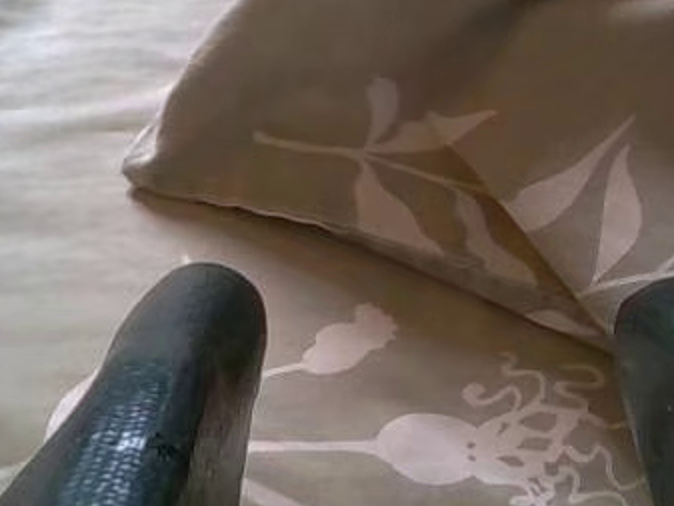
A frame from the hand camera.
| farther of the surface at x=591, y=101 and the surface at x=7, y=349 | the surface at x=7, y=349 |
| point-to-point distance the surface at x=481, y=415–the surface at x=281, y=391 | 55 millimeters |
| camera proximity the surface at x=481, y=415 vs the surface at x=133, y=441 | the surface at x=133, y=441 |
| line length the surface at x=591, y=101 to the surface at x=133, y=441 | 157 millimeters |
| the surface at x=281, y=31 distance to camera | 215 millimeters |
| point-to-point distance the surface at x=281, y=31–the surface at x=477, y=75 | 52 millimeters |
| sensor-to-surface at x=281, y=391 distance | 222 millimeters |
